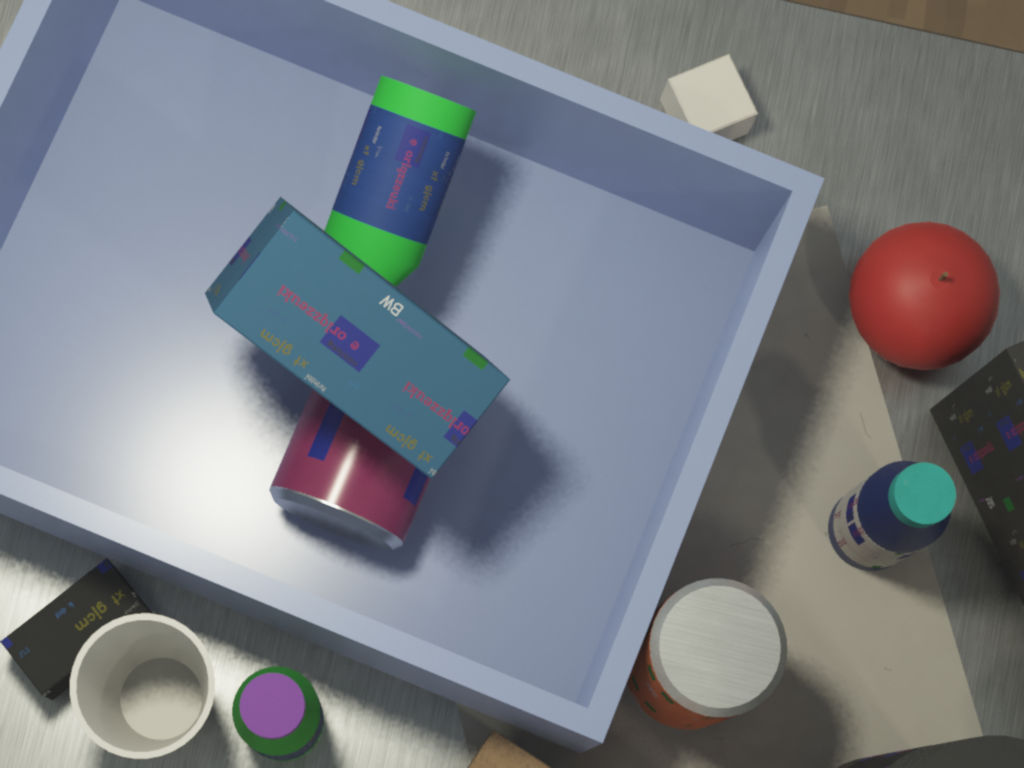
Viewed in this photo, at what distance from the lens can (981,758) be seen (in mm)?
944

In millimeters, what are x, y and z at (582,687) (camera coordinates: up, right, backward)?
(-157, 37, -1176)

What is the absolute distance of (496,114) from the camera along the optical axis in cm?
119.2

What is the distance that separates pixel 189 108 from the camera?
123.7 cm

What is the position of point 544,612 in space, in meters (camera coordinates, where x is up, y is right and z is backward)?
(-0.120, 0.017, -1.193)

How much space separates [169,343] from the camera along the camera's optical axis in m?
1.210

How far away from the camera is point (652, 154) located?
115.5 cm

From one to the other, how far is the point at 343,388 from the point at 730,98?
0.302 m

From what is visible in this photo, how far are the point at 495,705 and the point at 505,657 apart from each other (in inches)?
3.33

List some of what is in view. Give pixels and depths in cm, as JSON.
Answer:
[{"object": "block", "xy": [711, 99], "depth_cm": 122.0}, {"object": "can", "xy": [708, 655], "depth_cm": 107.4}]

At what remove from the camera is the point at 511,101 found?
116.3 centimetres

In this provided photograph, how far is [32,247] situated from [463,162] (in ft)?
0.777

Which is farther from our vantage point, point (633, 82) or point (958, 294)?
point (633, 82)

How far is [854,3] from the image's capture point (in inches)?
78.51

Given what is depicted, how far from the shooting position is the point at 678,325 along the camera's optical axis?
1.228 meters

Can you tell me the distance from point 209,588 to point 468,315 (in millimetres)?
215

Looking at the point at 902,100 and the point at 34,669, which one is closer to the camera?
the point at 34,669

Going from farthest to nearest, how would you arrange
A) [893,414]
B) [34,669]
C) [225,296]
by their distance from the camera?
[893,414], [34,669], [225,296]
